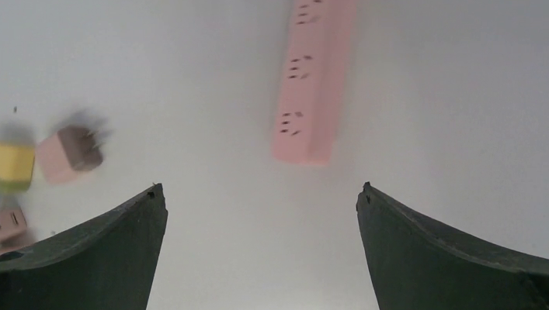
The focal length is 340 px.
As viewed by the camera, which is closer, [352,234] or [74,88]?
[352,234]

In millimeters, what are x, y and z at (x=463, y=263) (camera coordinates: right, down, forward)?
(40, 23, 72)

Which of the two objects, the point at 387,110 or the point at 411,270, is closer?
the point at 411,270

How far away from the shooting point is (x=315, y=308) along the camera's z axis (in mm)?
280

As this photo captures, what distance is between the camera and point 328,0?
261 millimetres

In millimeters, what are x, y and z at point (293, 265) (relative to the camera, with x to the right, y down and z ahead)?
(15, 93, 283)

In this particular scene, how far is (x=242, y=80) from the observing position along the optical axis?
0.29 m

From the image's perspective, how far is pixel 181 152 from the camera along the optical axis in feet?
0.98

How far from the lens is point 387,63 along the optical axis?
0.27m

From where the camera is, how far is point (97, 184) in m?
0.31

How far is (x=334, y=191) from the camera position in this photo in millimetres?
278

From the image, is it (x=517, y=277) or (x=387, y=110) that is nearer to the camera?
(x=517, y=277)

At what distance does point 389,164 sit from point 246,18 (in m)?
0.17

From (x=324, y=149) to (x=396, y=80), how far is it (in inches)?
3.14

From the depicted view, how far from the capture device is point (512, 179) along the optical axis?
25.6 centimetres

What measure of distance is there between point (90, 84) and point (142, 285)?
26.4 centimetres

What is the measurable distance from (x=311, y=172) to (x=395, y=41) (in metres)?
0.12

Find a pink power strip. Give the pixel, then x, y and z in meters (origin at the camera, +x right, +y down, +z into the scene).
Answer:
[314,67], at (0.031, -0.067, 0.256)
